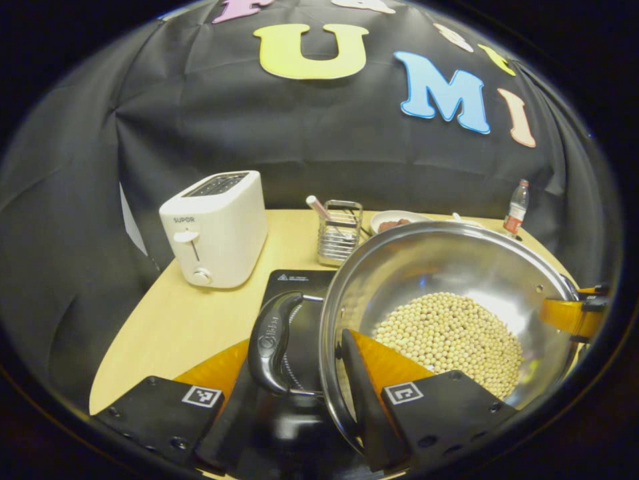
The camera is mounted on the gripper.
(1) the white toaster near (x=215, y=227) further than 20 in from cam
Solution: no
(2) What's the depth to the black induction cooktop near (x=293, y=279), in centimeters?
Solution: Roughly 31.2 cm from the viewpoint.
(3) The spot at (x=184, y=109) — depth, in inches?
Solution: The camera is 17.0 in from the spot at (x=184, y=109).
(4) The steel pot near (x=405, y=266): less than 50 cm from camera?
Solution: yes
